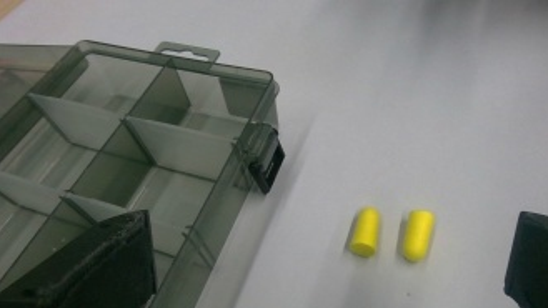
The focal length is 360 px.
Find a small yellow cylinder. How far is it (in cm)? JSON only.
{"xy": [365, 232], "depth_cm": 17.7}
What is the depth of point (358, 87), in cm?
24.6
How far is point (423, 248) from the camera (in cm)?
17.5
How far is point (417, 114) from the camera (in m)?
0.231
